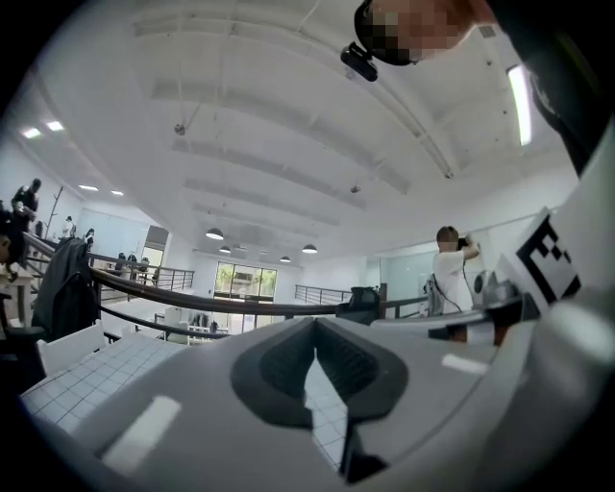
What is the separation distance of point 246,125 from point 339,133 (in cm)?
160.2

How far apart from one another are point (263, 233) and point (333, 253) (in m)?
2.831

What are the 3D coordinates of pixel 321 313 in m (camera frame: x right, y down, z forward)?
(0.085, 0.505, 1.032)

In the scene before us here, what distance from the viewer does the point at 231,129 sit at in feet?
6.499

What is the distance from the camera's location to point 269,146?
242.8 cm

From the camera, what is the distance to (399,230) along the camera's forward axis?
11.067 feet

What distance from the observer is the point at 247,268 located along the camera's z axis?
591.7cm

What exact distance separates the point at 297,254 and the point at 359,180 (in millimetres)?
4408

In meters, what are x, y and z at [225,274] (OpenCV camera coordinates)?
(-3.524, 1.158, 5.498)

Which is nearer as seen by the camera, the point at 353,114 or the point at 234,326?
the point at 353,114

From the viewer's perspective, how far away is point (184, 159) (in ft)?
7.896

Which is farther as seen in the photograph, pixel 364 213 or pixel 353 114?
pixel 364 213

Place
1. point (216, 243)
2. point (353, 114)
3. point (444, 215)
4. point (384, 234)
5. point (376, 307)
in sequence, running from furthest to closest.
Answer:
1. point (216, 243)
2. point (384, 234)
3. point (444, 215)
4. point (353, 114)
5. point (376, 307)

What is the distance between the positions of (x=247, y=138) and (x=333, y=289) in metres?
4.842

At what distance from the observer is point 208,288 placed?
16.568ft

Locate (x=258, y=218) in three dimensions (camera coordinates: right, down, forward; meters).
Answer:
(-1.728, -0.950, 4.718)

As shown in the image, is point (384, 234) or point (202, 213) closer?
point (384, 234)

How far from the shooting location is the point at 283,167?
9.797 feet

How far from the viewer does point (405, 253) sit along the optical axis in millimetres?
4387

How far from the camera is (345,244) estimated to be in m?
4.832

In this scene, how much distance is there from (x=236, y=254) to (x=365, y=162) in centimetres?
557.3

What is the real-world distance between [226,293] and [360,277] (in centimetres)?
523.9

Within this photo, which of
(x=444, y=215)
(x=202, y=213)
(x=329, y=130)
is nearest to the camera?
(x=329, y=130)
